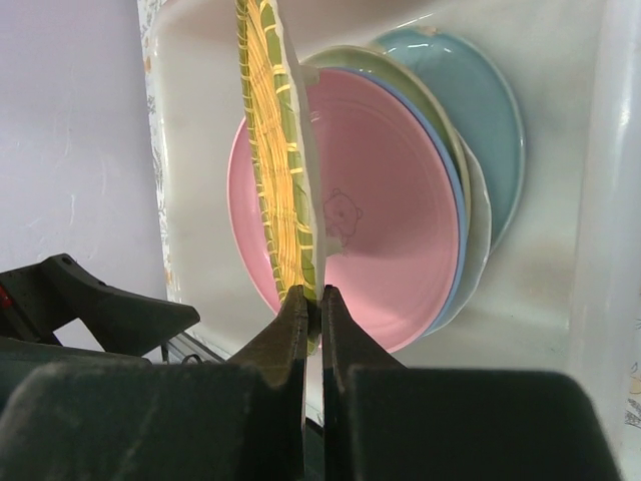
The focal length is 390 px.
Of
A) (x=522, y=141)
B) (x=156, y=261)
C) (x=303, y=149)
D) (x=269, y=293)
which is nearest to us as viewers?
(x=303, y=149)

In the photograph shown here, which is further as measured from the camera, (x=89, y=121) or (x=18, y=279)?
(x=89, y=121)

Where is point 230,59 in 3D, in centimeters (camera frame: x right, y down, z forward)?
(-9.1, -18.8, 39.7)

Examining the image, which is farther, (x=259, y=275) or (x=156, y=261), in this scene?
(x=156, y=261)

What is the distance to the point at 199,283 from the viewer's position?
0.427m

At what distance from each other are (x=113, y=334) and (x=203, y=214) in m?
0.161

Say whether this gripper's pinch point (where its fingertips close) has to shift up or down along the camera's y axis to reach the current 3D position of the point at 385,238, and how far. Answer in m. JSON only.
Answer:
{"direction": "up", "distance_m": 0.023}

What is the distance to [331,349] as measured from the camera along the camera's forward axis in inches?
3.43

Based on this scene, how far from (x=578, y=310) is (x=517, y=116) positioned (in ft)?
0.522

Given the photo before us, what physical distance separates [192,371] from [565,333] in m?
0.283

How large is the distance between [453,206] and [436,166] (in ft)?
0.074

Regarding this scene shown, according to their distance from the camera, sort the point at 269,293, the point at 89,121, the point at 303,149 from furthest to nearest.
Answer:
the point at 89,121
the point at 269,293
the point at 303,149

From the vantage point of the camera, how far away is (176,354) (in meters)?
0.839

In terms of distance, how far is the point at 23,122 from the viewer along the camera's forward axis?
0.668 meters

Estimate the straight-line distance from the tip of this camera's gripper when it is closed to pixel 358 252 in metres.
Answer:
0.132

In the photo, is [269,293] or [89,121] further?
[89,121]

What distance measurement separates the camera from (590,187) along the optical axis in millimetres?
127

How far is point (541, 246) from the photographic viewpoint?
0.848ft

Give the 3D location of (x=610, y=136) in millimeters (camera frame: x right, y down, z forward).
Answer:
(90, -34, 121)

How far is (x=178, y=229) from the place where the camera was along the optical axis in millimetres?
409

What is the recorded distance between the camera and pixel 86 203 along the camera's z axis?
74.6 centimetres

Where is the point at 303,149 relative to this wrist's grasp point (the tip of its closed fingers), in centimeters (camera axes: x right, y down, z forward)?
(-0.4, -4.8, -3.2)

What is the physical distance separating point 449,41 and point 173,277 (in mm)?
342

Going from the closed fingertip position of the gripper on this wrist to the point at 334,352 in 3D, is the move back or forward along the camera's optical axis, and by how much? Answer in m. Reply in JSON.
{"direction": "back", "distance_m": 0.065}

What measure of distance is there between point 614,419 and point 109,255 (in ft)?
2.749

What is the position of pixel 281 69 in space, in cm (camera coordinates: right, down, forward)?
(-1.2, -5.4, 12.1)

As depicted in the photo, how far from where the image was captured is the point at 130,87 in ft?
2.517
